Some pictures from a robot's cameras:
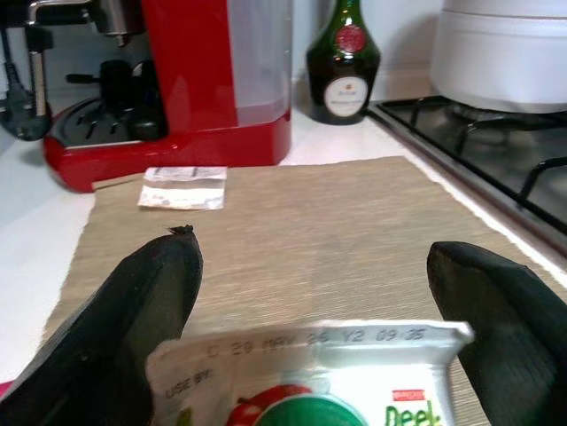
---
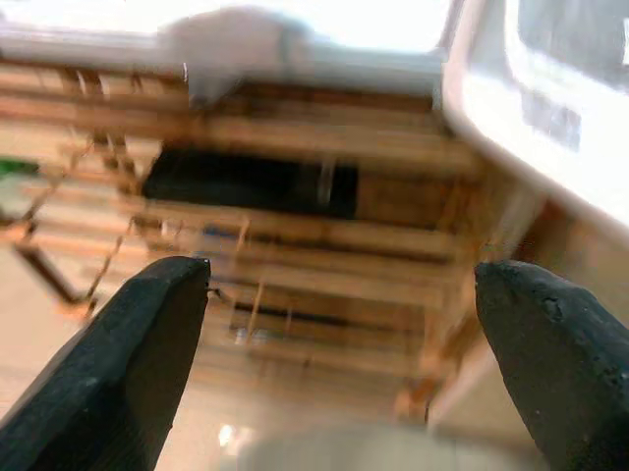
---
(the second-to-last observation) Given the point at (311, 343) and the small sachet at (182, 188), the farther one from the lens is the small sachet at (182, 188).
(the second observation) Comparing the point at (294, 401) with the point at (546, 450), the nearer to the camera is the point at (546, 450).
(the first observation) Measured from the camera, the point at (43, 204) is 32.6 cm away.
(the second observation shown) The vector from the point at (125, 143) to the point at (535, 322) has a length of 57.8 cm.
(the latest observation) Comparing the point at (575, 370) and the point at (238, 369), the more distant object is the point at (238, 369).
